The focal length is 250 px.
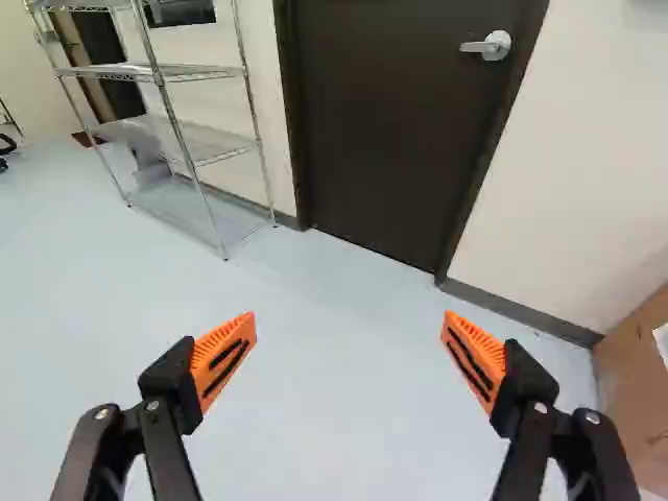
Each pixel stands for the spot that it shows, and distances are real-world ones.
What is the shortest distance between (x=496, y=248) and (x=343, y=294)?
2.414 ft

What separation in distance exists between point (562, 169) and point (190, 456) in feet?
5.01

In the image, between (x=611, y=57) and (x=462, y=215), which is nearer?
(x=611, y=57)

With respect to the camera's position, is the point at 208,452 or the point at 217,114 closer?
the point at 208,452

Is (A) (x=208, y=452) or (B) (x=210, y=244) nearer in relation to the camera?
(A) (x=208, y=452)

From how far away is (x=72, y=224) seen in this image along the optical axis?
1752 millimetres

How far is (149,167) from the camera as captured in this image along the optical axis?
2176 millimetres

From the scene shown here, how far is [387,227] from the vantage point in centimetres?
142.2

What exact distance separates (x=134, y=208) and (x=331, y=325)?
1890mm

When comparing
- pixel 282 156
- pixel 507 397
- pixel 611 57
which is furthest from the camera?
pixel 282 156

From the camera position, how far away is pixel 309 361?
40.45 inches

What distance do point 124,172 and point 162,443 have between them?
10.774 ft

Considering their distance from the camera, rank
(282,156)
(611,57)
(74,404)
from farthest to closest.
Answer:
(282,156) → (74,404) → (611,57)

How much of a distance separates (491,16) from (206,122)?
1624 mm

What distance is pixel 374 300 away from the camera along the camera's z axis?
4.186 ft

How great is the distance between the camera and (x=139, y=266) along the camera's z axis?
1434 millimetres

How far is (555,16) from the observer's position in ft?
2.11

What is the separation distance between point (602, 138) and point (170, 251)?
205.1cm

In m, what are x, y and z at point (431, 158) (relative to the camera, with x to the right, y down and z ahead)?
(0.387, -0.455, 1.092)

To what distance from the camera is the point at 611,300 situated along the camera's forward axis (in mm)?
955

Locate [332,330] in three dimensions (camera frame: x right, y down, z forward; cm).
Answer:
(-5.1, 31.5, 114.2)

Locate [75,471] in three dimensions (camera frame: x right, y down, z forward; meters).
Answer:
(-0.089, 0.069, 0.078)

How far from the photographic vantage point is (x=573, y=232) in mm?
900
